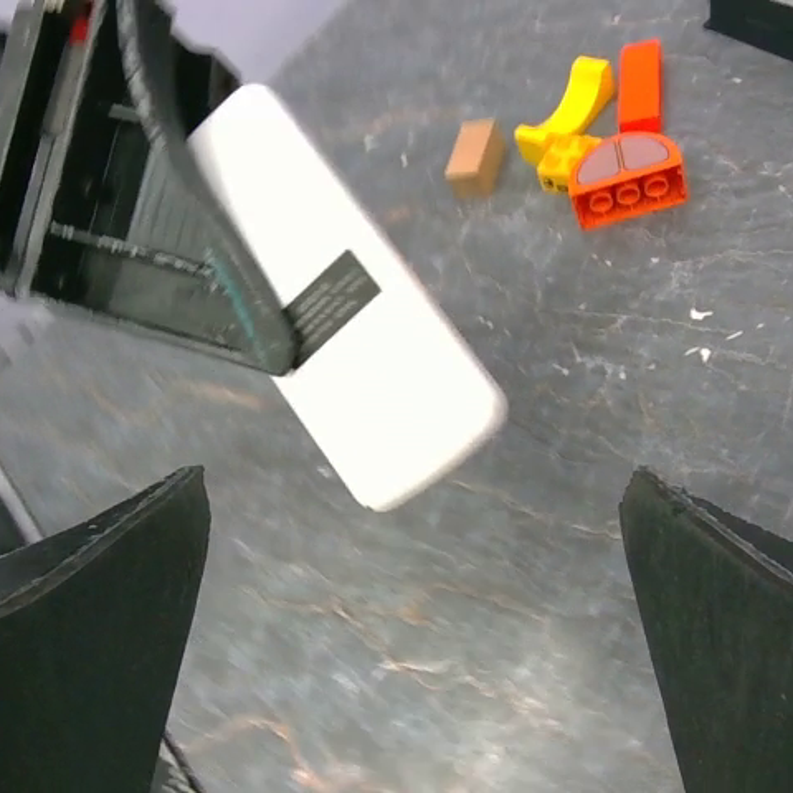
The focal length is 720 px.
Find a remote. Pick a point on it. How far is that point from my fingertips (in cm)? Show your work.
Where the fingertips would meet: at (415, 479), depth: about 15.0 cm
Remote: at (362, 356), depth: about 20.7 cm
Ahead = object depth - fingertip depth = 20.7 - 15.0 = 5.7 cm
Right of the fingertips: about -1.6 cm
Down from the fingertips: about -2.9 cm
Straight-line distance = sqrt(ahead^2 + right^2 + down^2) = sqrt(5.7^2 + (-1.6)^2 + (-2.9)^2) = 6.6 cm
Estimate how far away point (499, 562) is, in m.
0.354
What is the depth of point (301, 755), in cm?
34.6
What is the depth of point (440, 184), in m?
0.511
